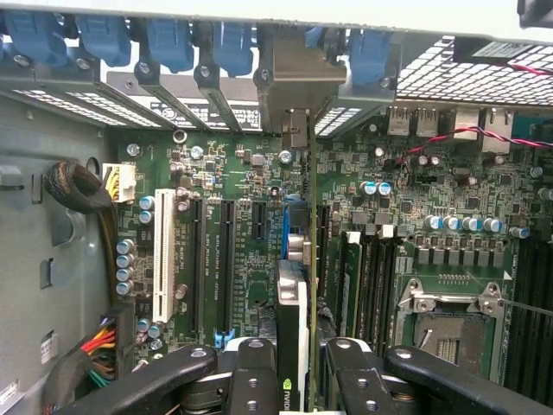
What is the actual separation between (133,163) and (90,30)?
0.132 metres

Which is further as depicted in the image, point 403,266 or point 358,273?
point 403,266

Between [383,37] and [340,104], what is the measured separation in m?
0.029

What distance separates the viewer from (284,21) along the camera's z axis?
76 millimetres

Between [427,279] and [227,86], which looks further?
[427,279]

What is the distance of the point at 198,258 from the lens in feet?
0.742

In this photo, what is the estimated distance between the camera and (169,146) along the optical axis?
0.731 ft

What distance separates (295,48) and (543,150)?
210mm

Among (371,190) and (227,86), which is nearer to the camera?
(227,86)

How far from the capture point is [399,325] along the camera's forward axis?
234mm

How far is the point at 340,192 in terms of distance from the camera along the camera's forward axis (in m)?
0.227

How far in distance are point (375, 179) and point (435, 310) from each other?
100 mm

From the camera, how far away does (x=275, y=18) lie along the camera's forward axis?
0.244ft

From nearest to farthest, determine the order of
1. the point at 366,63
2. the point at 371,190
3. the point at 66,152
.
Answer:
the point at 366,63, the point at 66,152, the point at 371,190

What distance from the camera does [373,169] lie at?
0.741ft

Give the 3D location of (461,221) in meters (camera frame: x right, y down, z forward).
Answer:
(0.126, 0.007, 0.229)

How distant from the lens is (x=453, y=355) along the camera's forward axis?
23.7 cm

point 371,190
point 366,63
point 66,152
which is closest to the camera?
point 366,63

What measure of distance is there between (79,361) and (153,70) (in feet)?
0.513

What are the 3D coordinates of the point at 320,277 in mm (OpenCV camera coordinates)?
(30, 45, 229)

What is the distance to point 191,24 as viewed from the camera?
105 mm

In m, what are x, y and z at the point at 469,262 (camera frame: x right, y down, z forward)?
(0.130, 0.034, 0.227)

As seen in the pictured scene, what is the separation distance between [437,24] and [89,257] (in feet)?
0.698
